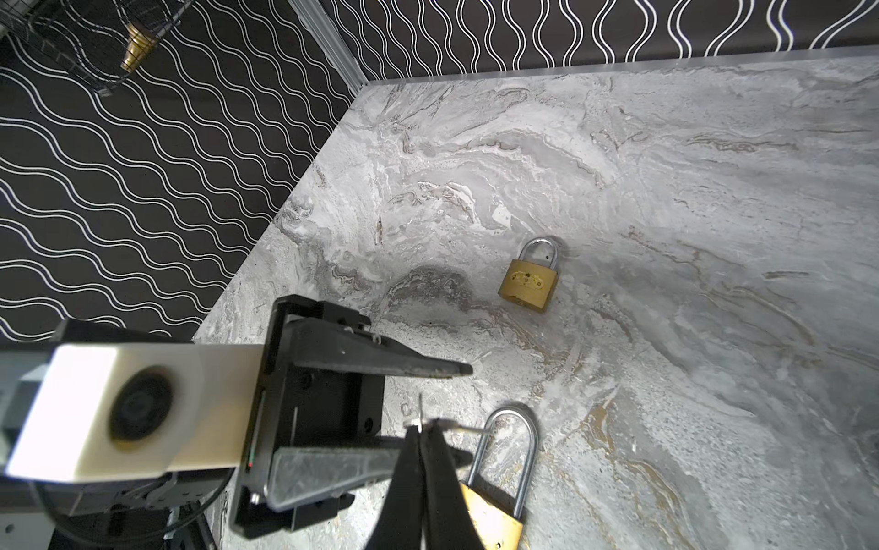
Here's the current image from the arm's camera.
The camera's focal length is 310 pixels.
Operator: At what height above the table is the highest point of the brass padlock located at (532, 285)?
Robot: 17 mm
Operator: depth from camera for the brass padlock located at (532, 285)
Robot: 302 mm
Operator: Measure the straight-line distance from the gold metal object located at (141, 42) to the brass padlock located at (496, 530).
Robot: 620 mm
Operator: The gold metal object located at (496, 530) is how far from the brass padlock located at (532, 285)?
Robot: 191 mm
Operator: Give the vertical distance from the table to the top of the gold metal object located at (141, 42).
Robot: 299 mm
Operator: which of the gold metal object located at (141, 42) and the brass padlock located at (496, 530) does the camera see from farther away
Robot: the gold metal object
